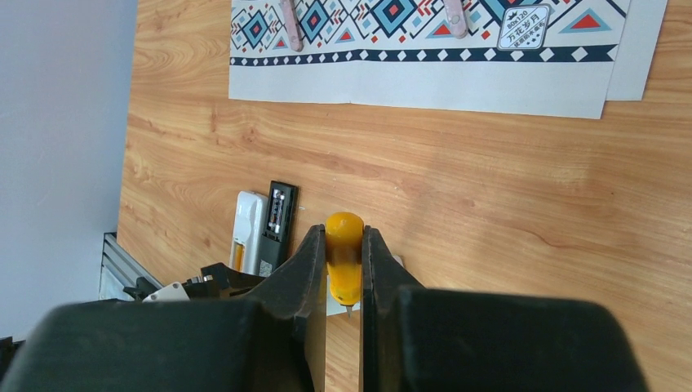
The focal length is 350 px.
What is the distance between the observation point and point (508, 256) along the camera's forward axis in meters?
0.24

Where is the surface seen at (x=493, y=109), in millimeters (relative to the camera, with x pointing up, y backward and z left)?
(59, -246, -107)

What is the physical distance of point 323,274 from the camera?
0.346 ft

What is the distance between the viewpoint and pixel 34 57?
60.5 centimetres

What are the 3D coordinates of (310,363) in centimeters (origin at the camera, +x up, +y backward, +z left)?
(-3.5, -7.2, 0.7)

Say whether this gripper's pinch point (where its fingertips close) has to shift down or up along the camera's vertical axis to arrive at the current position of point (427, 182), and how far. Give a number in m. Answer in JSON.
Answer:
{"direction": "up", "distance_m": 0.027}

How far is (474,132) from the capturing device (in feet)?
0.84

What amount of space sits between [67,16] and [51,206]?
35.3 centimetres

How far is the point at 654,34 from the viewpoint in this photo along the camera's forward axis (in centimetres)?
19.1

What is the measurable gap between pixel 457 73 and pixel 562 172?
0.10m

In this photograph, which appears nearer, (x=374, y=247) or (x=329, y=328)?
(x=374, y=247)

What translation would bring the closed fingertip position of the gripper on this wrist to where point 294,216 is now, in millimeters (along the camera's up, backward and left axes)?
(-6, -229, 46)

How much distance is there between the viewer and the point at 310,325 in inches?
2.84

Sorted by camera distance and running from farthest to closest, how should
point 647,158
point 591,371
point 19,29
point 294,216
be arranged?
point 19,29 > point 294,216 > point 647,158 > point 591,371

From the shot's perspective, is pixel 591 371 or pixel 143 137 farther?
pixel 143 137

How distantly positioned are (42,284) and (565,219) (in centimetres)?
89.8

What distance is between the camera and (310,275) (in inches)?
3.65

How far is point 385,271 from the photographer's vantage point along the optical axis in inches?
3.71

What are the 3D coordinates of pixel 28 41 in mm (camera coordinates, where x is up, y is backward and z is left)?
(261, -594, 538)

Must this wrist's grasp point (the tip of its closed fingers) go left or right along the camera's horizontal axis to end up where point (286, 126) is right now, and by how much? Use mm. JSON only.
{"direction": "left", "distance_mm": 56}

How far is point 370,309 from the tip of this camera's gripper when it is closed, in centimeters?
8.1

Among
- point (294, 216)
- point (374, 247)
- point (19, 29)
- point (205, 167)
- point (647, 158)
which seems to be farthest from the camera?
point (19, 29)

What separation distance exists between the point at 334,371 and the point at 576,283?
9.06 inches

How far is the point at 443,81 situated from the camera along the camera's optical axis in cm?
27.0

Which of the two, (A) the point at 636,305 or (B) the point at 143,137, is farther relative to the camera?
(B) the point at 143,137

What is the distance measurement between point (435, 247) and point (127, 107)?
716 millimetres

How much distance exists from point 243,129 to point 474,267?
1.036 feet
